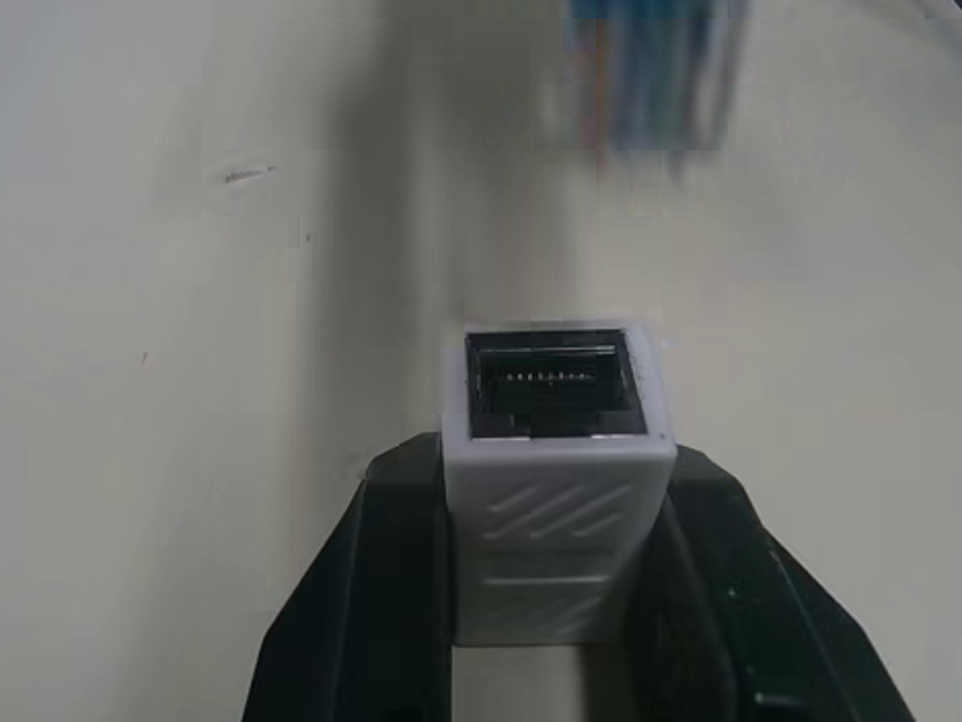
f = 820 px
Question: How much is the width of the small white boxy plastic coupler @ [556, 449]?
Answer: Roughly 2.0 centimetres.

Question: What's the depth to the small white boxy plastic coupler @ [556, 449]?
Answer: Roughly 7.2 centimetres.

